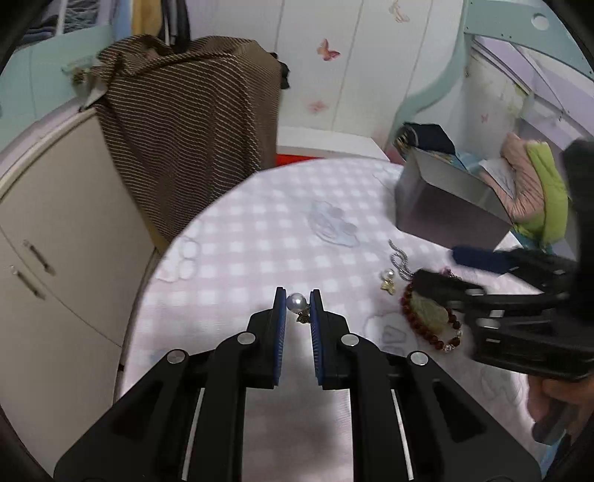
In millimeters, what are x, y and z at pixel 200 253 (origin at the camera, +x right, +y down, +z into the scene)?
(-84, 13, 184)

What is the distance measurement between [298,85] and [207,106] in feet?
2.712

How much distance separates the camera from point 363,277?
0.622ft

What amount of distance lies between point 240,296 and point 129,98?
639 millimetres

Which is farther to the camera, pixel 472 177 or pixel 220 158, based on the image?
pixel 220 158

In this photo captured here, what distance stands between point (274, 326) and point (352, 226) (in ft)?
0.549

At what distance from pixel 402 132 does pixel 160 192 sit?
49.51 inches

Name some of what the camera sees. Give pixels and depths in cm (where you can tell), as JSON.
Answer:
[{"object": "brown striped cloth", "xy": [193, 129], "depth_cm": 49.2}, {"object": "pearl earring", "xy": [296, 302], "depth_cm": 11.9}, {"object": "bracelet", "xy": [416, 323]}]

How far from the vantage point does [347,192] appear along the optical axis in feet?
0.890

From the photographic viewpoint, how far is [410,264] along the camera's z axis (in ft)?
0.675

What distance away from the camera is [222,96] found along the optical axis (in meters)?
0.433

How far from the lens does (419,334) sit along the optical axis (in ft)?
0.508

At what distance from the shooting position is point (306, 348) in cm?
14.2

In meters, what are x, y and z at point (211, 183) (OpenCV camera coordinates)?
(-0.236, -0.150, 0.581)

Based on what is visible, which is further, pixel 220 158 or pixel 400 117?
pixel 400 117

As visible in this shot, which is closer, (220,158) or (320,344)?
(320,344)

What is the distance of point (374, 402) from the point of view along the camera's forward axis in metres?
0.045

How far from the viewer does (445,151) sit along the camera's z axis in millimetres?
1040
